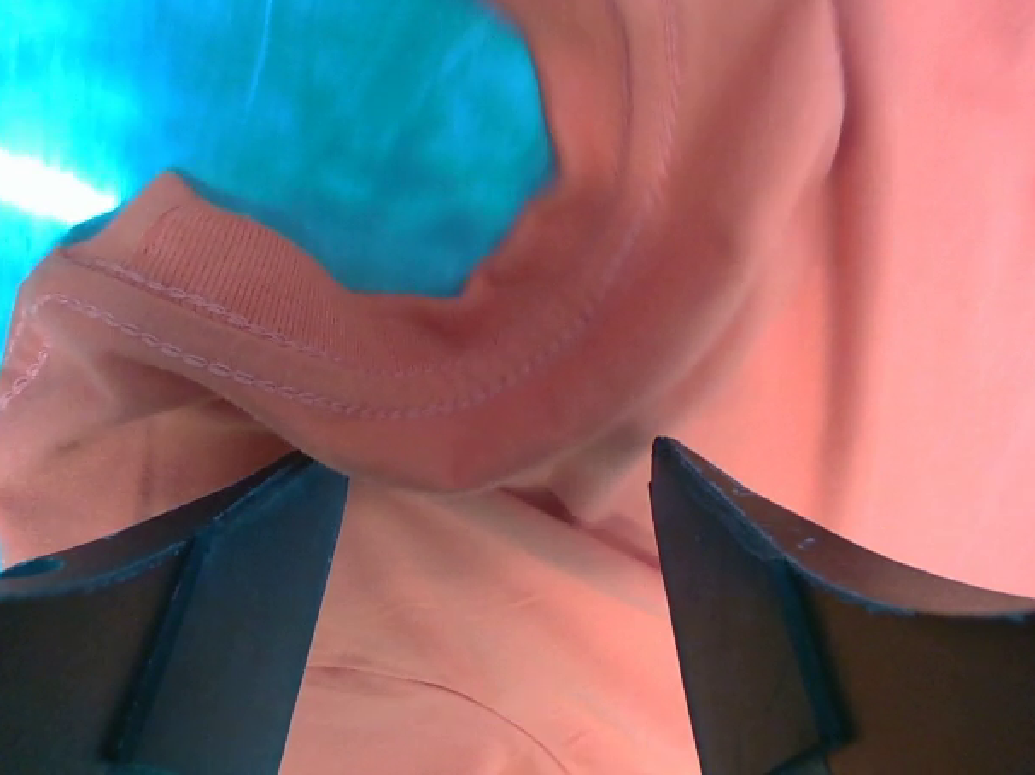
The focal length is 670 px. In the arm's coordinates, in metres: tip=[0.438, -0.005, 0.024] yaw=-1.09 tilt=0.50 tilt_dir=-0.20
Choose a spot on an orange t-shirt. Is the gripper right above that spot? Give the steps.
Orange t-shirt: at (791, 258)
Going straight down, the gripper lands at: (495, 448)
Offset right in the picture ≈ 0.075 m
Offset up in the picture ≈ 0.035 m
Picture right, in the arm's axes = (cos(yaw), sin(yaw)) = (cos(-1.09), sin(-1.09)) = (0.462, -0.887)
Picture up, in the arm's axes = (-sin(yaw), cos(yaw)) = (0.887, 0.462)
Move = offset right * picture right + offset up * picture up = 0.075 * (0.462, -0.887) + 0.035 * (0.887, 0.462) = (0.066, -0.050) m
Target = tip + move = (0.438, -0.005) + (0.066, -0.050) = (0.504, -0.055) m
Length of the move = sqrt(0.066^2 + (-0.050)^2) = 0.083 m
Lined up (within 0.02 m)? 0.083 >= 0.02, so no
